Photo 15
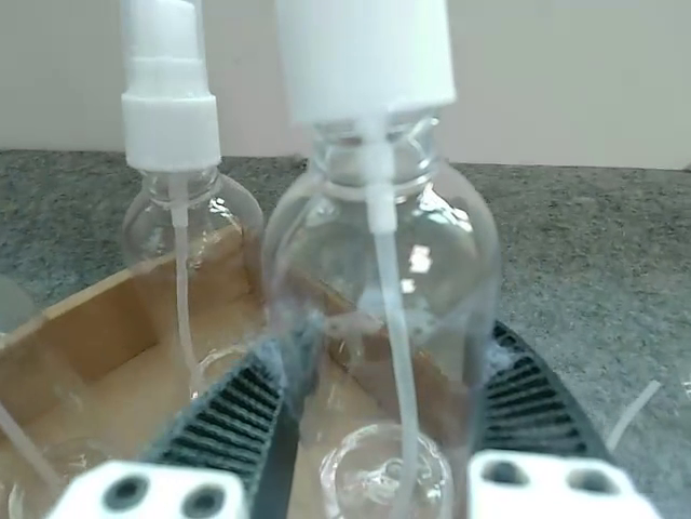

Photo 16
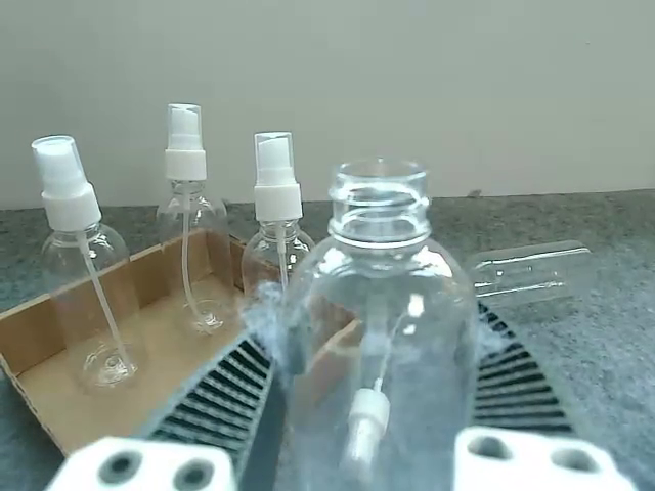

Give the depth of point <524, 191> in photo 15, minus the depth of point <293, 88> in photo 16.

-4 inches

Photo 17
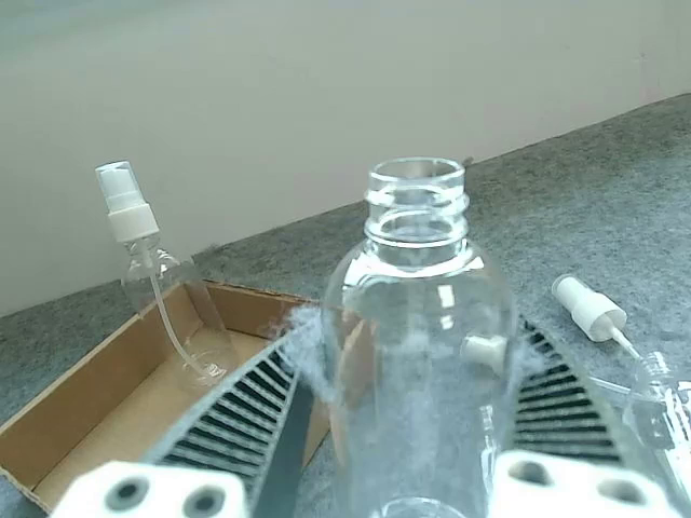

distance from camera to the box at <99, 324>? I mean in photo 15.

Approx. 8 inches

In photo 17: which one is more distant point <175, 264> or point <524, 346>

Point <175, 264>

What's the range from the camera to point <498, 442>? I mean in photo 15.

Approx. 3 inches

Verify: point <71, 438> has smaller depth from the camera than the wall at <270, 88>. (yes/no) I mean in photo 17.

Yes

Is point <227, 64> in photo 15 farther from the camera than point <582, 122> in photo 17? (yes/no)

No

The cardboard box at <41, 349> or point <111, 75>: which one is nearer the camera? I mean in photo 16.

The cardboard box at <41, 349>

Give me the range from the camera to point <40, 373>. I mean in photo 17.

Approx. 15 inches

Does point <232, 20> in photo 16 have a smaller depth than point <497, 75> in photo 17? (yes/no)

Yes

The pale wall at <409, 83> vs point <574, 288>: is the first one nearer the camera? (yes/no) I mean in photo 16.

No

